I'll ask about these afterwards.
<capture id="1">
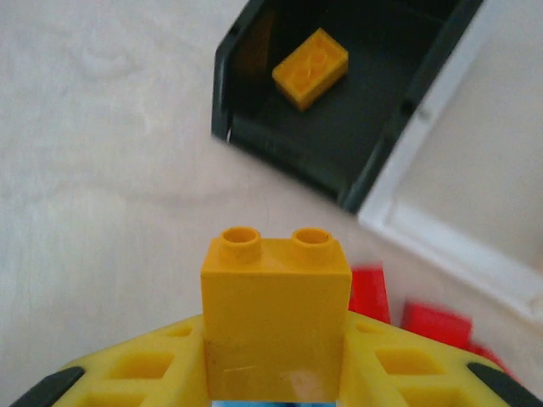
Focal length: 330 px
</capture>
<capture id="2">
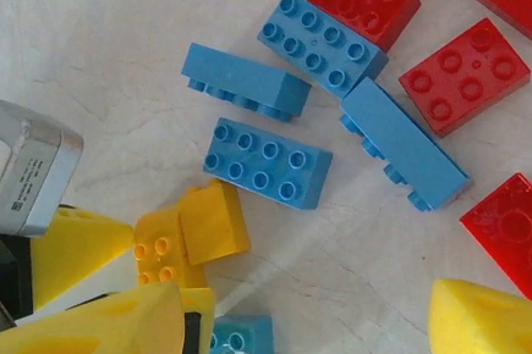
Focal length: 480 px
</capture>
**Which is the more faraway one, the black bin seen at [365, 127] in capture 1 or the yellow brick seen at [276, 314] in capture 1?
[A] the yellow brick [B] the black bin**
B

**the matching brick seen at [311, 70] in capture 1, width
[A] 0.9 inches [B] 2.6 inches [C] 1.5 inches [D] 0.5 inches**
C

